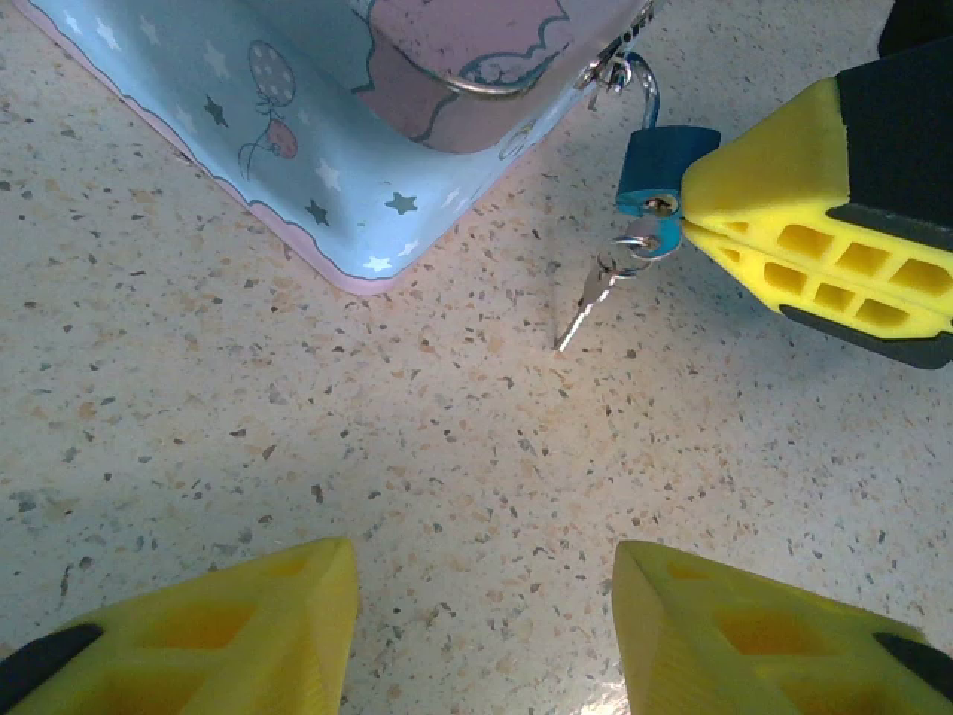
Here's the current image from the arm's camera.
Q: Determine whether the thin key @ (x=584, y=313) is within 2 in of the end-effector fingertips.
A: No
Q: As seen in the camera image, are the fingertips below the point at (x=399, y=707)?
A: No
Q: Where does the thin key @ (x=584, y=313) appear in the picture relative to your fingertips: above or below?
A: Above
